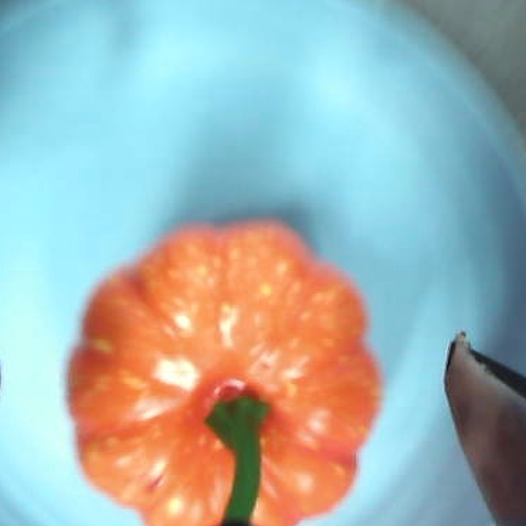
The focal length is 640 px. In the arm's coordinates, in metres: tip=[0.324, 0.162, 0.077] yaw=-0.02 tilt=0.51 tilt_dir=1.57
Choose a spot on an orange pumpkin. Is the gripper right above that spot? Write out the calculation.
Orange pumpkin: at (227, 380)
Where the gripper would land: (225, 356)
Offset right in the picture ≈ 0.001 m
Offset up in the picture ≈ -0.006 m
Picture right, in the arm's axes = (cos(yaw), sin(yaw)) = (cos(-0.02), sin(-0.02)) = (1.000, -0.020)
Picture up, in the arm's axes = (-sin(yaw), cos(yaw)) = (0.020, 1.000)
Move = offset right × picture right + offset up × picture up = 0.001 × (1.000, -0.020) + (-0.006) × (0.020, 1.000) = (0.001, -0.006) m
Target = tip + move = (0.324, 0.162) + (0.001, -0.006) = (0.325, 0.156) m
Distance to move = √(0.001² + (-0.006)²) = 0.006 m
Lined up (within 0.02 m)? 0.006 < 0.02, so yes
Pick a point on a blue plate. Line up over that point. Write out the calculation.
Blue plate: at (186, 81)
Where the gripper would land: (225, 356)
Offset right in the picture ≈ -0.013 m
Offset up in the picture ≈ 0.083 m
Picture right, in the arm's axes = (cos(yaw), sin(yaw)) = (cos(-0.02), sin(-0.02)) = (1.000, -0.020)
Picture up, in the arm's axes = (-sin(yaw), cos(yaw)) = (0.020, 1.000)
Move = offset right × picture right + offset up × picture up = -0.013 × (1.000, -0.020) + 0.083 × (0.020, 1.000) = (-0.011, 0.083) m
Target = tip + move = (0.324, 0.162) + (-0.011, 0.083) = (0.313, 0.245) m
Distance to move = √((-0.011)² + 0.083²) = 0.084 m
Lined up already (within 0.02 m)? 0.084 ≥ 0.02, so no
